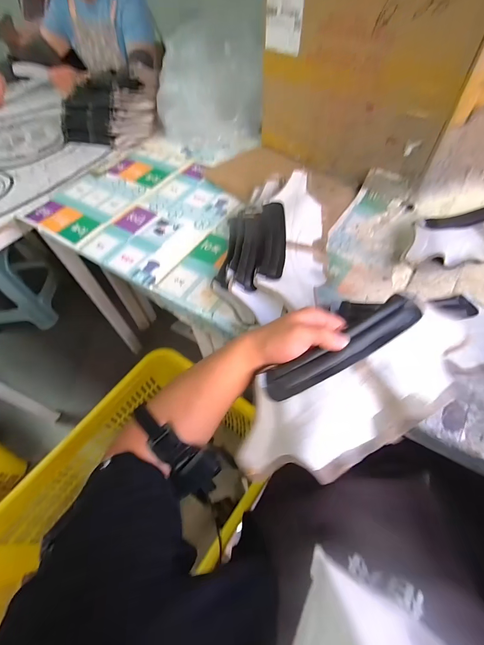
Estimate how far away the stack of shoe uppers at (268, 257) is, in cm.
59.4
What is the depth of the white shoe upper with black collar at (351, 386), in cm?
35.9
